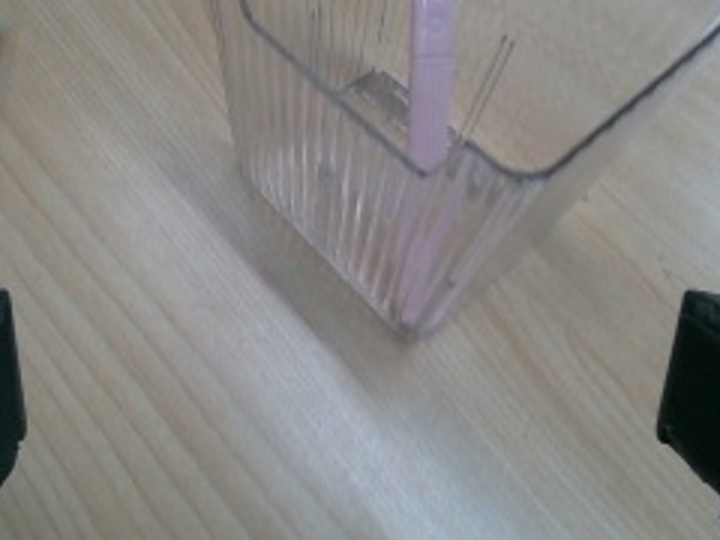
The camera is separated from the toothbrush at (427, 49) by 7.6 in.
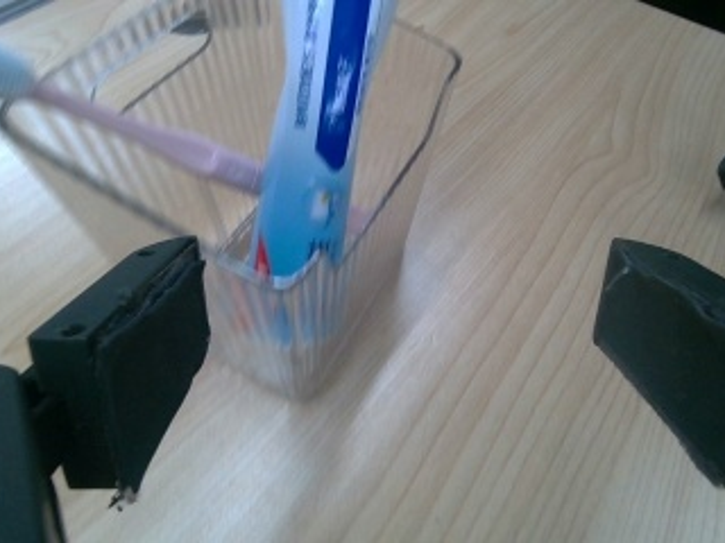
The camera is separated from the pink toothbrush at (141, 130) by 6.2 in.
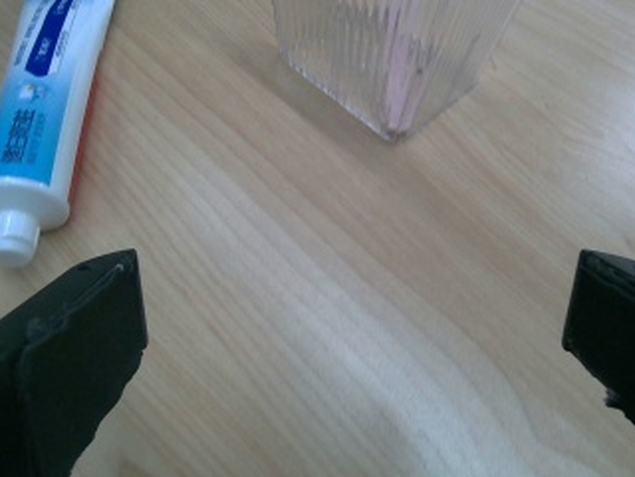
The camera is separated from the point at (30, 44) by 8.6 in.
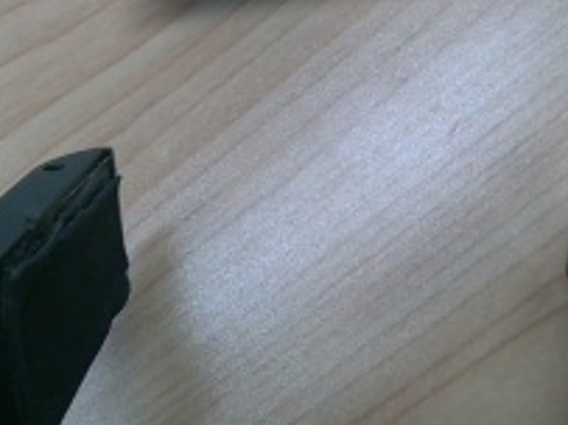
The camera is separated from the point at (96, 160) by 3.6 in.
